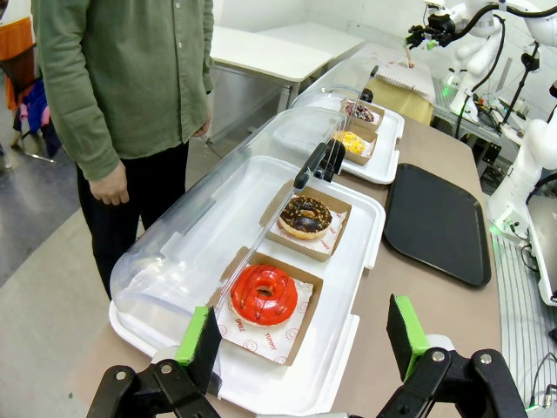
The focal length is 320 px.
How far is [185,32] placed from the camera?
566 millimetres

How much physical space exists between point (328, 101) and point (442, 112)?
137.4cm

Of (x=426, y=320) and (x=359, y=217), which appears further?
(x=359, y=217)

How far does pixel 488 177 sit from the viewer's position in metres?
2.46

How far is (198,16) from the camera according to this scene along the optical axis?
0.59m

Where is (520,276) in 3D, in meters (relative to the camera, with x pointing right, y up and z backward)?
(0.766, -0.198, -0.775)

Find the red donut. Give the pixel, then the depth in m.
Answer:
(264, 294), 0.425 m

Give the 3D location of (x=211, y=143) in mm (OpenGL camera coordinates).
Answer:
(-488, 510, -2213)

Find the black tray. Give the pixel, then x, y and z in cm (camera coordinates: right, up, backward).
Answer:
[435,221], at (35.2, -1.8, -64.7)

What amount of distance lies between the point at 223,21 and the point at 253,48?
0.54 metres

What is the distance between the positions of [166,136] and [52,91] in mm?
297

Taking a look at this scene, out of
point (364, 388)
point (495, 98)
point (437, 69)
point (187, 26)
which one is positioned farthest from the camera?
point (437, 69)

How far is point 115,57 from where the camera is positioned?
0.48 metres

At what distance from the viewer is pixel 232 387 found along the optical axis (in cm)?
33.1

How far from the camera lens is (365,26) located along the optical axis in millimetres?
2474

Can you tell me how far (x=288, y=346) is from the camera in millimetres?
396

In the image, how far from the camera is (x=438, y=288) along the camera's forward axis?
0.51 meters

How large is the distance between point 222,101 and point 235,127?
0.33 metres

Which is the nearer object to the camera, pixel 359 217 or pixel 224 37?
pixel 359 217
